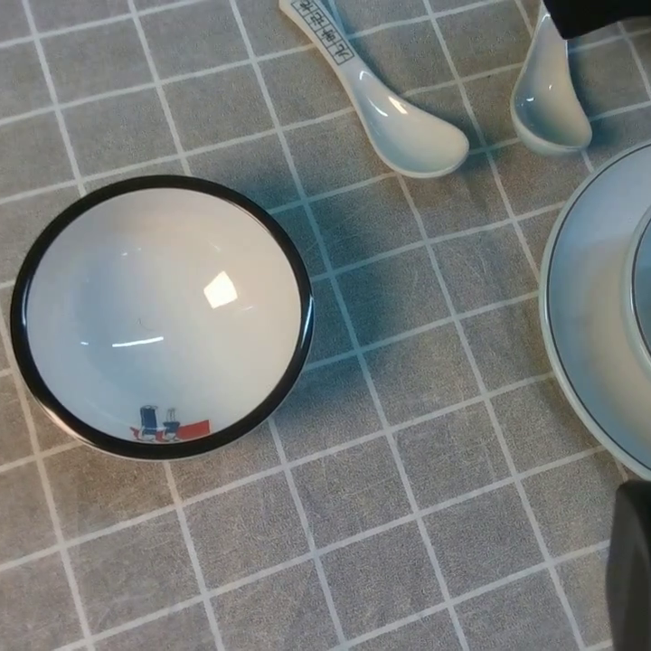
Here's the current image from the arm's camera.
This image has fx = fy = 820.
Could a parallel gripper set to 0.059 metres close around the bowl at (162, 299)? Return JSON.
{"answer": false}

